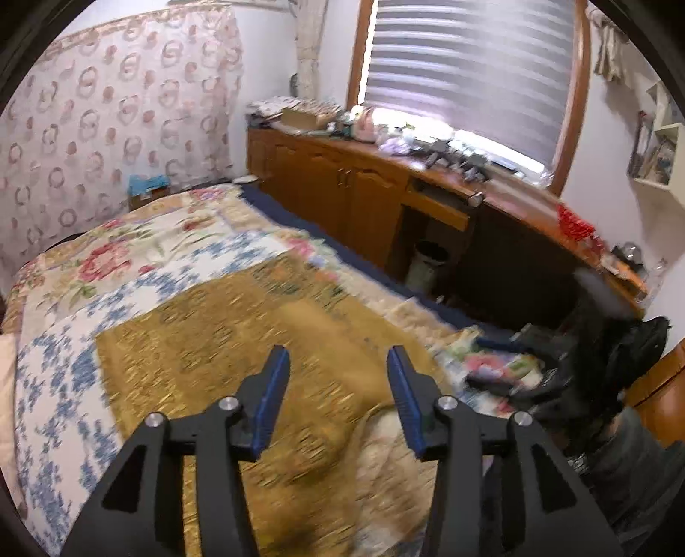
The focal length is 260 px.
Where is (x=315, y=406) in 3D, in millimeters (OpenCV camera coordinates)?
(-23, 111, 221)

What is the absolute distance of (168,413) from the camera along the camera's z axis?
193mm

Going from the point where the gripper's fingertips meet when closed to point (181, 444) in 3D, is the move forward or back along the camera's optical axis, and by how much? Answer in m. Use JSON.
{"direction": "back", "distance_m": 0.074}

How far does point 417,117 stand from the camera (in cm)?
140.1

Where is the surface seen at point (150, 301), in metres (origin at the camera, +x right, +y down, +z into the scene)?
(-0.272, 0.023, 0.304)

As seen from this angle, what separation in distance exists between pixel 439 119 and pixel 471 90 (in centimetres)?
30.5

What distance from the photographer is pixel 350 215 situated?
1497 mm

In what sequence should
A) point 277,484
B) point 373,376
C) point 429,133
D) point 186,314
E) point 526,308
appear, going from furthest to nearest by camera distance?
point 429,133, point 526,308, point 186,314, point 373,376, point 277,484

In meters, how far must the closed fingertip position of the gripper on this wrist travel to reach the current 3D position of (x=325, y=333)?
0.169

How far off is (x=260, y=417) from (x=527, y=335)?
0.297 metres

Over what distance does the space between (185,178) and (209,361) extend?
1.959 metres

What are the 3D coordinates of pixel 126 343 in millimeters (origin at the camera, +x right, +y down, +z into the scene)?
(-256, 71, 233)

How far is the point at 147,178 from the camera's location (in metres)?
1.420

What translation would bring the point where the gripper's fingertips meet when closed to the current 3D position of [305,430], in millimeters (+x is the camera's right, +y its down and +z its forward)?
(-29, 91, 71)

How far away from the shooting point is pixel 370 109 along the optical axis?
1.357 meters

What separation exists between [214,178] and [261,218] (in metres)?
1.171

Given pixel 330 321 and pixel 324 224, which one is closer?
pixel 330 321

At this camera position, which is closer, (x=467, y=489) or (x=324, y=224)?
(x=467, y=489)

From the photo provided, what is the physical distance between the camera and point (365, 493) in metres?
0.163

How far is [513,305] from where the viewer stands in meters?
0.703

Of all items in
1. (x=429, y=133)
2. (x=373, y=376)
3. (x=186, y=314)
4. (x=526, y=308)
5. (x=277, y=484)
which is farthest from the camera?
(x=429, y=133)

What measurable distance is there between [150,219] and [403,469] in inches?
51.94

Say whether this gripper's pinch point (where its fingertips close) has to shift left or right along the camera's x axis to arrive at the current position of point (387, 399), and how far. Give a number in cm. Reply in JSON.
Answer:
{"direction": "right", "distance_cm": 4.5}

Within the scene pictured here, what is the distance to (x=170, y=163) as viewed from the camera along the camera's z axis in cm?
149.9

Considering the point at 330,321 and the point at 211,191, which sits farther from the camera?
the point at 211,191

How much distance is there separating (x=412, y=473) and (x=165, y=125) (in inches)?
85.14

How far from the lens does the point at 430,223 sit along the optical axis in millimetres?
1504
